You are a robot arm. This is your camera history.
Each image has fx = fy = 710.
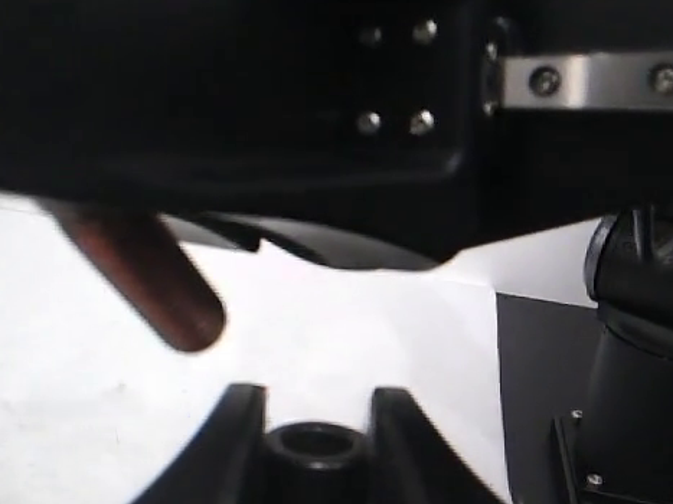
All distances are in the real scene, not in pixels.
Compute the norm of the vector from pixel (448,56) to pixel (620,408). 0.352 m
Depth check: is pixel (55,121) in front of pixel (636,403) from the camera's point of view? yes
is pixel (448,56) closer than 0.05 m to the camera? no
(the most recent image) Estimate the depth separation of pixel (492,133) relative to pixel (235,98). 0.032 m
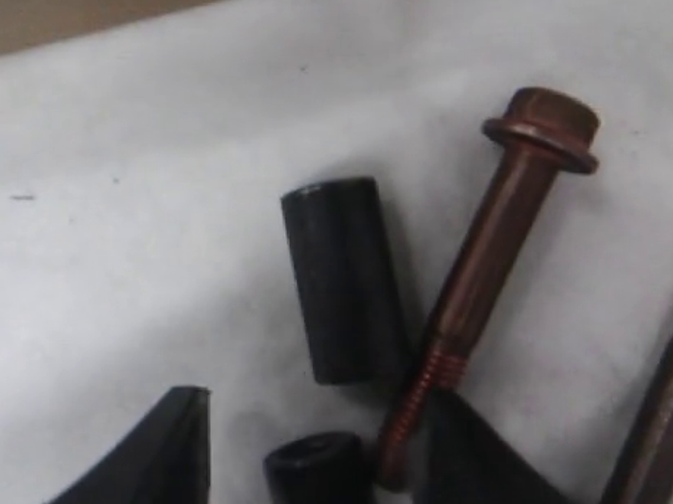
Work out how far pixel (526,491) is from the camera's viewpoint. 0.086 m
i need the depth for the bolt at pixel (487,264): 0.126 m
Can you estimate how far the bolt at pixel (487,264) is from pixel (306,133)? 0.042 m
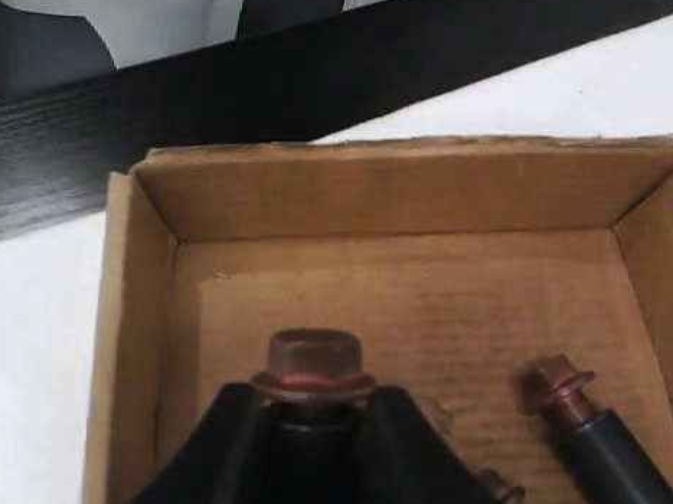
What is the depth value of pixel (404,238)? 0.221 m
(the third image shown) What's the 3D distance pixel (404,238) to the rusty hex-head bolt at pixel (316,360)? 0.115 m
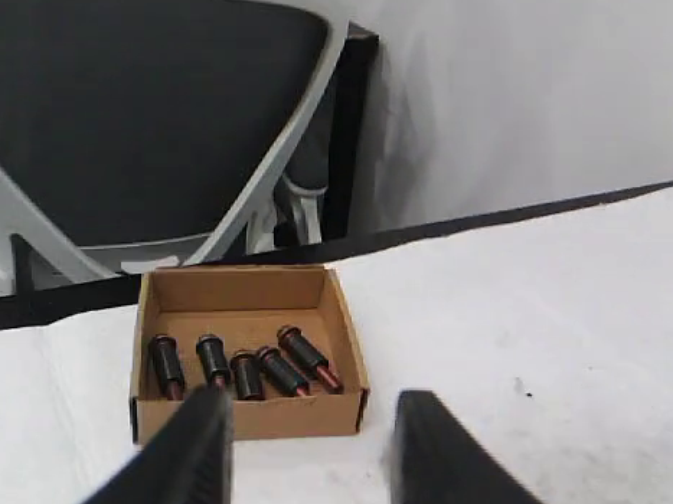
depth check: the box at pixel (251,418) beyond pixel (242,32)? no
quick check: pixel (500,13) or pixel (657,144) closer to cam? pixel (657,144)
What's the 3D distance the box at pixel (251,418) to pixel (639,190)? 0.646 m
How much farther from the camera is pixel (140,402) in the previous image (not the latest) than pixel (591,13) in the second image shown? 0.035 m
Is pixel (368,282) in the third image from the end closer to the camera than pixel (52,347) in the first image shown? yes
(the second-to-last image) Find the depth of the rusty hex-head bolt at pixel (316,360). 0.111 m
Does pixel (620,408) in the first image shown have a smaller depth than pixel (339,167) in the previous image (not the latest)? no
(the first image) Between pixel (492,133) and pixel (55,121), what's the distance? 0.064 m
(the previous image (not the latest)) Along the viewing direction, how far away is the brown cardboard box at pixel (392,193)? 0.203 m
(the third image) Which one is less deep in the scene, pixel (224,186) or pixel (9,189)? pixel (224,186)
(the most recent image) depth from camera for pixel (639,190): 0.904 m
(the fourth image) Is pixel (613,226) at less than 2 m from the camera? yes
